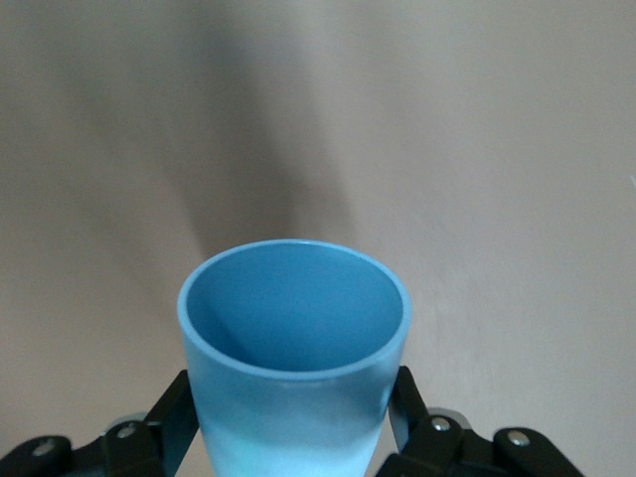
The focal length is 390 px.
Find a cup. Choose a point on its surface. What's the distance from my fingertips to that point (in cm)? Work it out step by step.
Where the fingertips would meet: pixel (295, 380), depth ≈ 16.4 cm
Cup: pixel (294, 325), depth ≈ 18.7 cm
Forward = object depth − fingertip depth = 18.7 − 16.4 = 2.3 cm
Right of the fingertips ≈ -0.2 cm
Down from the fingertips ≈ -1.8 cm
Distance = √(forward² + right² + down²) = √(2.3² + (-0.2)² + (-1.8)²) = 2.9 cm
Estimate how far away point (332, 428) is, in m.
0.123
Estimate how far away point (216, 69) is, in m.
0.239
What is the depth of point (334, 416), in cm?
12.1
